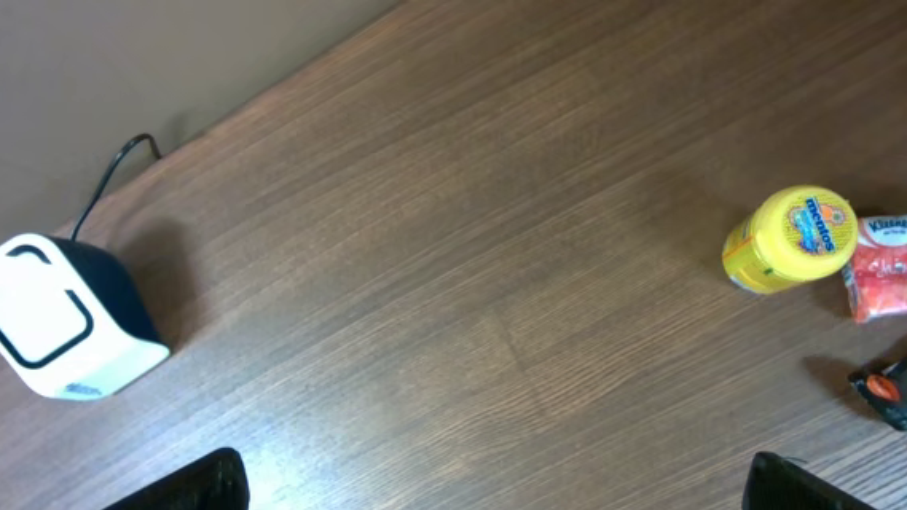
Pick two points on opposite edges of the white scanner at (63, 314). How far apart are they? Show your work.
Real size ≈ 14.5 cm
Endpoints: (22, 234), (106, 395)
Apparent size = √((106 − 22)² + (395 − 234)²) = 182 px
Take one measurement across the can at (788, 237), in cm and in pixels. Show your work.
Real size ≈ 5.6 cm
Endpoints: (775, 194), (802, 282)
Apparent size = √((802 − 775)² + (282 − 194)²) = 92 px
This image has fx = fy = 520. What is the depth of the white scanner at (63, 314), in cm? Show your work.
Depth = focal length × real size / apparent size = 520 × 14.5 / 182 = 41.4 cm
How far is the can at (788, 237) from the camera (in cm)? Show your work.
Depth = focal length × real size / apparent size = 520 × 5.6 / 92 = 31.7 cm
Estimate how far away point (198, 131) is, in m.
0.492
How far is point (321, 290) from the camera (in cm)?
44.4
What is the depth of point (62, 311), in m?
0.394
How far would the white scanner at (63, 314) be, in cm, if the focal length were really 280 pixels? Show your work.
Depth = focal length × real size / apparent size = 280 × 14.5 / 182 = 22.3 cm
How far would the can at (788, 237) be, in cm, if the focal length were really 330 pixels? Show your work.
Depth = focal length × real size / apparent size = 330 × 5.6 / 92 = 20.1 cm
